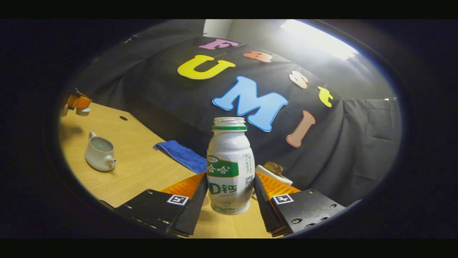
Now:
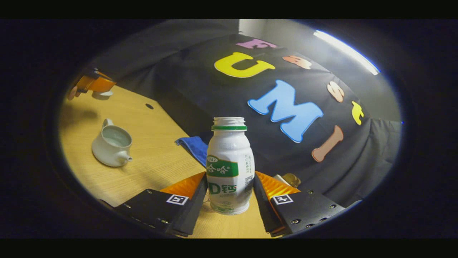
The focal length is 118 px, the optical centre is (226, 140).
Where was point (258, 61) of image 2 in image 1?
[219, 61]
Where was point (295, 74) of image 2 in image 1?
[255, 68]
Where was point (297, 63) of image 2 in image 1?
[257, 58]
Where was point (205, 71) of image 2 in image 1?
[169, 77]
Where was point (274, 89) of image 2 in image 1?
[236, 85]
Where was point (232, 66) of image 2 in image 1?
[194, 69]
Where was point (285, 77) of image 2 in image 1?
[245, 73]
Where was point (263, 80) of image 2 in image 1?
[224, 79]
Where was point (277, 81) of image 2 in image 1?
[238, 78]
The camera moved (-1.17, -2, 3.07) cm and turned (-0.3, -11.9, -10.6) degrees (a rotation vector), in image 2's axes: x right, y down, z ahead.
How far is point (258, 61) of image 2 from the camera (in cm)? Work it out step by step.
Match in image 1: (219, 61)
Lens distortion: too large to triangulate
Depth ≈ 51.9 cm
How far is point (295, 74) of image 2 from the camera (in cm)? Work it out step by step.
Match in image 1: (255, 68)
Lens distortion: too large to triangulate
Depth ≈ 48.2 cm
